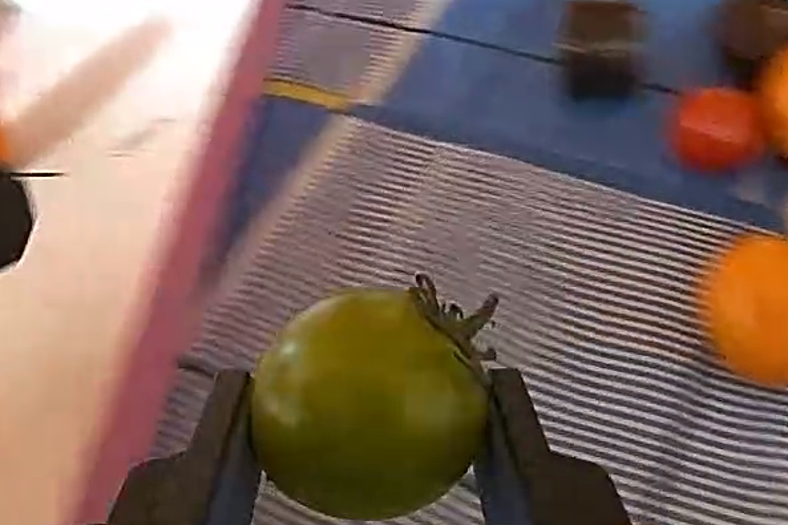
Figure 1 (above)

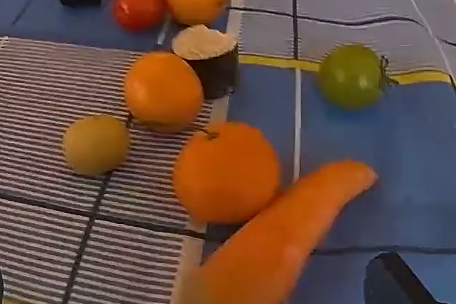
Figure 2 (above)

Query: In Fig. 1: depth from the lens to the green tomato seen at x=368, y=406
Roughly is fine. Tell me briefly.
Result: Depth: 0.10 metres.
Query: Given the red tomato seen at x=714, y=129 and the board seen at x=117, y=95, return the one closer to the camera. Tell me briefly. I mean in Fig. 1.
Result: The red tomato, it seems.
